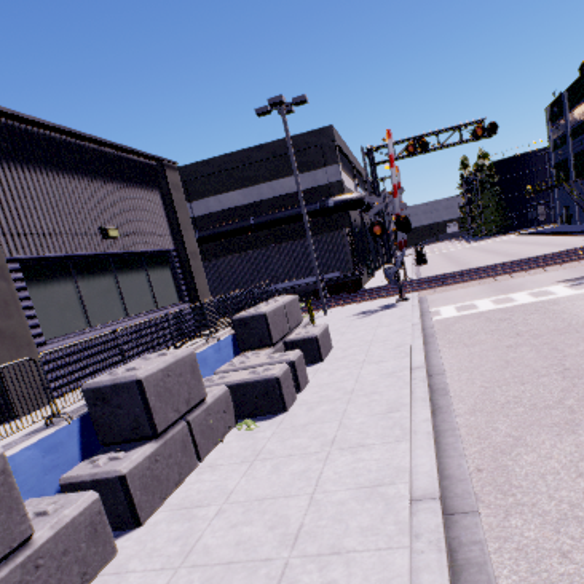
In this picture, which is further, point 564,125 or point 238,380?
point 564,125

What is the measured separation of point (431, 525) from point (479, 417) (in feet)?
12.5

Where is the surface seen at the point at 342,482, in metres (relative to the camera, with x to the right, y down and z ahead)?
(0.66, 2.50, 6.31)

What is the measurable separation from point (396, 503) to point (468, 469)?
1.39 meters

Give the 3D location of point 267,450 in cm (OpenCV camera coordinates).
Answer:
(-40, 264, 815)

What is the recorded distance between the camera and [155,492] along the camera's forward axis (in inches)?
270

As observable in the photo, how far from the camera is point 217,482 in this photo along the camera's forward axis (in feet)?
23.9

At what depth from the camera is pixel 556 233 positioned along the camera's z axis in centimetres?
5558

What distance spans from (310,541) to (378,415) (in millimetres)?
3837

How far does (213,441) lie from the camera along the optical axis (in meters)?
8.90

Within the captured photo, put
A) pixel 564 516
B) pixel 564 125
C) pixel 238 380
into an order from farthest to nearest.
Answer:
pixel 564 125 → pixel 238 380 → pixel 564 516

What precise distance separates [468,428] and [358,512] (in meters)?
3.18

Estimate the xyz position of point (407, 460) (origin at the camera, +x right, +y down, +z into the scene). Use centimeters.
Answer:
(157, 228, 653)

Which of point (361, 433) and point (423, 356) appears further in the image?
point (423, 356)

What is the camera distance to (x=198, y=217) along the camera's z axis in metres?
38.9

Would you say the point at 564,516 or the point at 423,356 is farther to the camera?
the point at 423,356

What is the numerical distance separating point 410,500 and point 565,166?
228 feet

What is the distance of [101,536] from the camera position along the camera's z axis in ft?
18.4

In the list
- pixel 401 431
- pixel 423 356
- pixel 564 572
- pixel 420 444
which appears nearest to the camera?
pixel 564 572

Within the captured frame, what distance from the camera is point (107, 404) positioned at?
24.2 ft

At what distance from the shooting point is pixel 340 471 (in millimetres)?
6671

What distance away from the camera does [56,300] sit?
33.9 ft

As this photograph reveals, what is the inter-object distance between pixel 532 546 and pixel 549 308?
13.1m
